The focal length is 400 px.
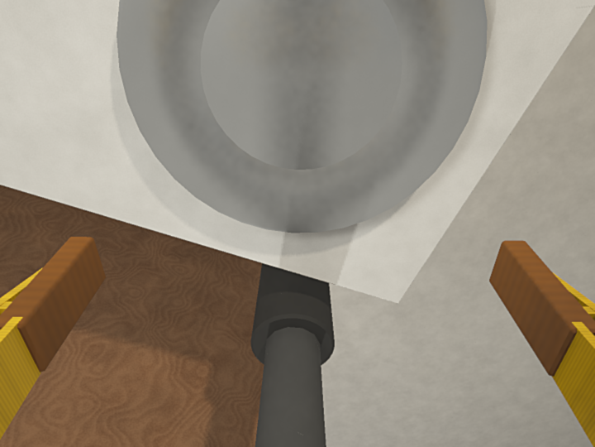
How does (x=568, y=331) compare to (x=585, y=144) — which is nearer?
(x=568, y=331)

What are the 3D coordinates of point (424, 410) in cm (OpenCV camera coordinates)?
(50.2, 73.7, 156.4)

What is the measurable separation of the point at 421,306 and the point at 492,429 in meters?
0.773

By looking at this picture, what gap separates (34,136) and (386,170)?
0.956 feet

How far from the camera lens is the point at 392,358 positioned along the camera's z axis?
4.635ft

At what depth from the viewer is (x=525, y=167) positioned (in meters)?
1.038

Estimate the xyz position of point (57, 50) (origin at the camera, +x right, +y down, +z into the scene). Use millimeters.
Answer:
(-177, -127, 292)

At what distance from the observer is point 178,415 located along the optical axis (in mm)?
576

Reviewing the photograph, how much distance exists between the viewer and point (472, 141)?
324 mm

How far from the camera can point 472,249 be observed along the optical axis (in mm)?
1172

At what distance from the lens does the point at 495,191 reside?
1074 mm

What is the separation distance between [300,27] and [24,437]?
1.854 ft

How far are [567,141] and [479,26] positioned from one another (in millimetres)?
927

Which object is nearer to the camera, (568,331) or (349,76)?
(568,331)

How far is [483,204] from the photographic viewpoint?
1.095 metres

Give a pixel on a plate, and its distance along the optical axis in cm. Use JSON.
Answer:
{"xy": [302, 100], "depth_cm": 30.5}

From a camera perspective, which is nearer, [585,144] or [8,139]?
[8,139]

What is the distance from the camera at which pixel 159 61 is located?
0.284 m
